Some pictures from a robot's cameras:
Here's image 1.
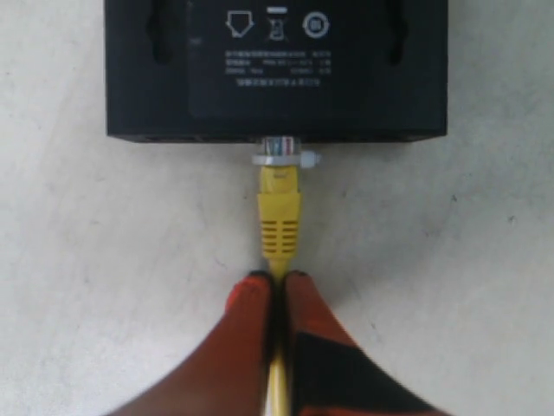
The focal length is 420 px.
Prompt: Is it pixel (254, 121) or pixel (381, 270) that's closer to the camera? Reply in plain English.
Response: It's pixel (254, 121).

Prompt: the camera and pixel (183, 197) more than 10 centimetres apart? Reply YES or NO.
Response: YES.

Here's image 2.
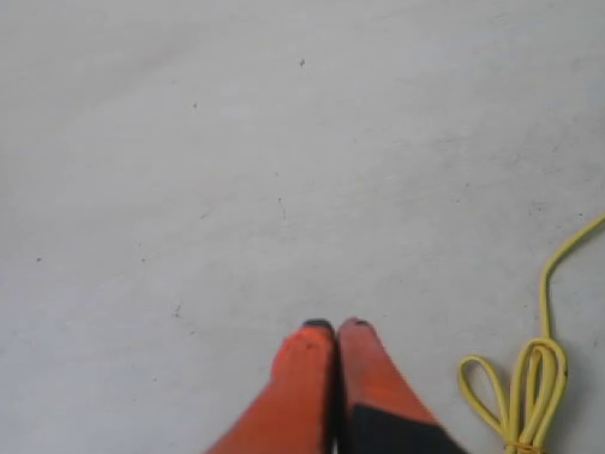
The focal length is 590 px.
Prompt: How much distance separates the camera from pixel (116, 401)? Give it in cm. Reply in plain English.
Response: That's 34.1 centimetres.

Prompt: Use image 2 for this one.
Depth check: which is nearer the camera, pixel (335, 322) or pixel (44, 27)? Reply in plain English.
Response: Pixel (335, 322), I think.

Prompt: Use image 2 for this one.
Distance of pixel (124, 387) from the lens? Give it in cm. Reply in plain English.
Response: Looks like 34.4 centimetres.

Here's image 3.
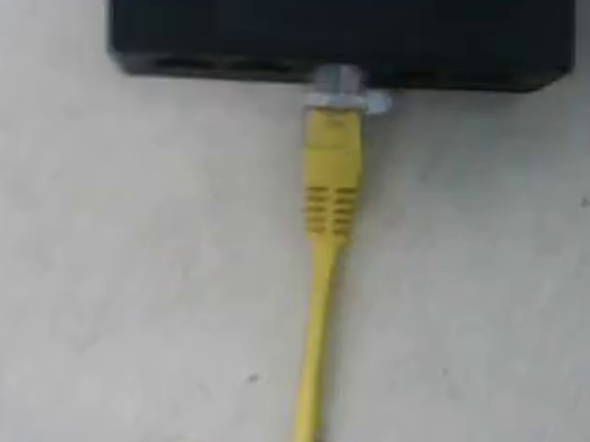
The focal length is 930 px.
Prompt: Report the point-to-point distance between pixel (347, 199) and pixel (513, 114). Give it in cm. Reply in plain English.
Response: About 4.0 centimetres, straight-line.

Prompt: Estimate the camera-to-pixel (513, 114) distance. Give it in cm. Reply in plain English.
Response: It's about 19.0 centimetres away.

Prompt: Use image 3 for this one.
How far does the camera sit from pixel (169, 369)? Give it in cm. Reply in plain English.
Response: Roughly 18.4 centimetres from the viewpoint.

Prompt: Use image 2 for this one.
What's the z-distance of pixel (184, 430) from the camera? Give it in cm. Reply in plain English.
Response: The camera is 33.2 centimetres from pixel (184, 430).

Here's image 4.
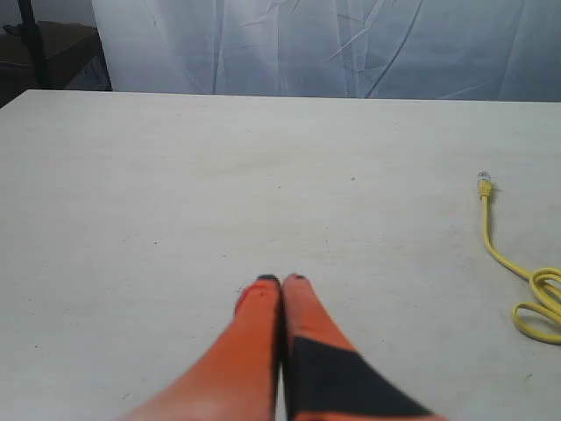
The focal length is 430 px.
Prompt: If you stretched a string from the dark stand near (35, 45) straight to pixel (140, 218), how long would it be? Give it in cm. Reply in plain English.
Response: Roughly 51.2 centimetres.

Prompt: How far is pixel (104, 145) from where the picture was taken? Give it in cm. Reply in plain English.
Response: 53.7 centimetres from the camera.

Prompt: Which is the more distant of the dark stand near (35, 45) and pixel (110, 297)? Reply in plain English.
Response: It would be the dark stand near (35, 45).

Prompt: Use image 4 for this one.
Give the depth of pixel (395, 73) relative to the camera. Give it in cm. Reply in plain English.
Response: It's about 79.2 centimetres away.

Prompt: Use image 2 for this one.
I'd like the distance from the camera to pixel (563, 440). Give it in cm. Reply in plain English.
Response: 31.9 centimetres or so.

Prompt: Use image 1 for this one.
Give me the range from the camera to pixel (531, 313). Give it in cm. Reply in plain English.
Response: About 12.8 centimetres.

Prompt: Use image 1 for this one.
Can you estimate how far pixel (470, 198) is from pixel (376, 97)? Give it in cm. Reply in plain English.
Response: ~5.2 centimetres

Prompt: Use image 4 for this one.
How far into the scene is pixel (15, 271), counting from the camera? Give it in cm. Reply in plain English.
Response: Looks like 35.8 centimetres.

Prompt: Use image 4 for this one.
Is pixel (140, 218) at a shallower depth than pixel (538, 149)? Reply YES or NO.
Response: YES.

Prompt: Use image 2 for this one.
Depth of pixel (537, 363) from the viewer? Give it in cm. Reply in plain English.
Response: The depth is 32.2 centimetres.

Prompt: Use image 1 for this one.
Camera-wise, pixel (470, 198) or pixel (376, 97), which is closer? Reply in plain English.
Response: Pixel (376, 97) is closer.

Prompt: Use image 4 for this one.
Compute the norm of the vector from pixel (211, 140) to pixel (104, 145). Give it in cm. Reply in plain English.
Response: It's about 13.1 centimetres.

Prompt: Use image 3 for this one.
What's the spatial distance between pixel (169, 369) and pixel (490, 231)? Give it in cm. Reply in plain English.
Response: Looks like 7.0 centimetres.

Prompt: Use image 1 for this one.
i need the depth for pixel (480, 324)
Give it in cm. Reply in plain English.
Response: It's roughly 12.7 centimetres from the lens.

